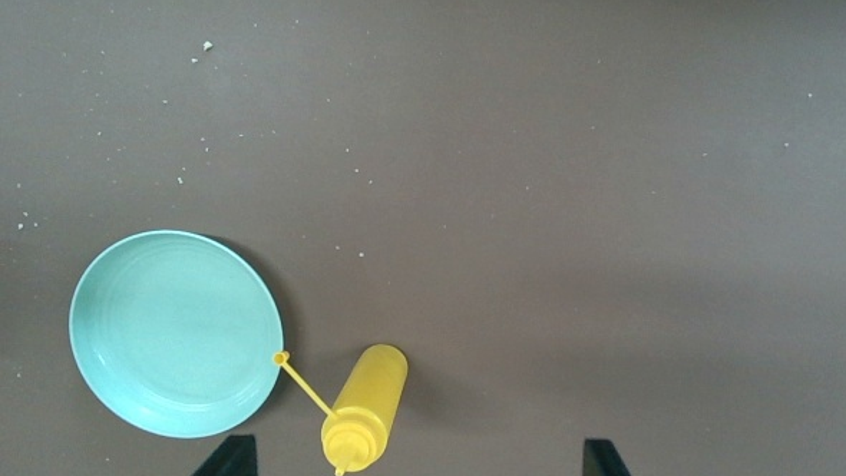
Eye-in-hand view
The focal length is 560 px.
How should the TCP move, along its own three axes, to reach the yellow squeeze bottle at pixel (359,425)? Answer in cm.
6.0 centimeters to the left, 9.1 centimeters down, 22.0 centimeters forward.
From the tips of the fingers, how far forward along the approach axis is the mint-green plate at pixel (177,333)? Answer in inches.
~14.1 inches.
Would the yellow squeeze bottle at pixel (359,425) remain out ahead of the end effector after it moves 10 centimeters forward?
Yes.
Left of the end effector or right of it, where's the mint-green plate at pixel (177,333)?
Left.
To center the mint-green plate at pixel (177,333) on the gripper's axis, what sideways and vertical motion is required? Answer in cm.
25.7 centimeters to the left, 6.2 centimeters down.
